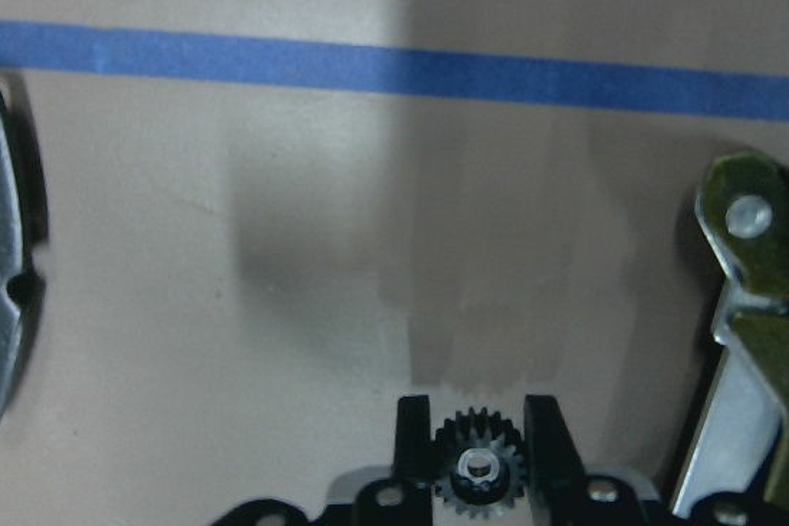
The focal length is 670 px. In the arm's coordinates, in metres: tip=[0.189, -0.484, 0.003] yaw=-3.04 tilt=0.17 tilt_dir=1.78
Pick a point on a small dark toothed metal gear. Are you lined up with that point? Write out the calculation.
Small dark toothed metal gear: pixel (480, 446)
Spot straight below the gripper: (476, 437)
Gap right in the image: about 0.000 m
Gap up in the image: about 0.008 m
Image right, in the arm's axes = (cos(yaw), sin(yaw)) = (cos(-3.04), sin(-3.04)) = (-0.995, -0.101)
Image up, in the arm's axes = (-sin(yaw), cos(yaw)) = (0.101, -0.995)
Move = gap right * image right + gap up * image up = 0.000 * (-0.995, -0.101) + 0.008 * (0.101, -0.995) = (0.001, -0.008) m
New position = tip + move = (0.189, -0.484) + (0.001, -0.008) = (0.190, -0.492) m
Length of the move = sqrt(0.001^2 + (-0.008)^2) = 0.008 m
Lined up (within 0.02 m)? 0.008 < 0.02, so yes
